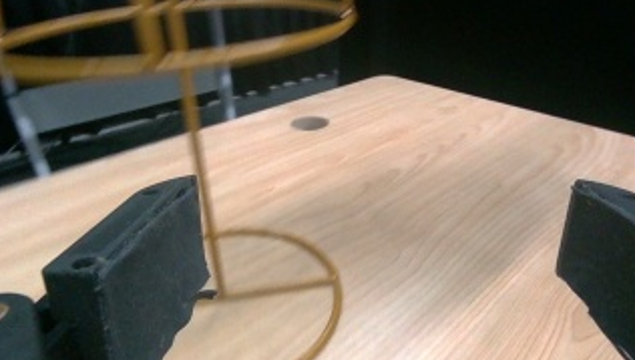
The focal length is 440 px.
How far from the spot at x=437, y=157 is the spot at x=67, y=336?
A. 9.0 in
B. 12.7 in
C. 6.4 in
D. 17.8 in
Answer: D
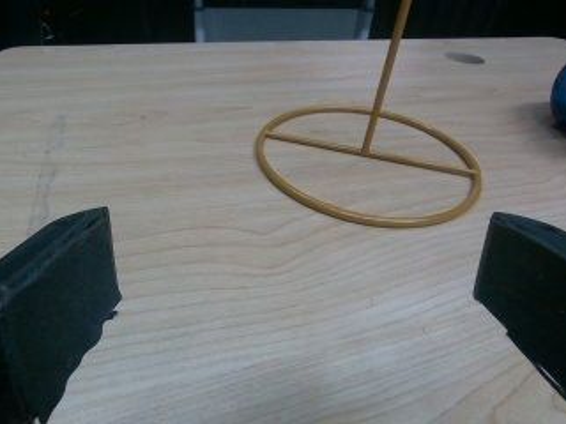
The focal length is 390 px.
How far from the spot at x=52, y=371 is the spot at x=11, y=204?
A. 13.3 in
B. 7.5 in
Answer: B
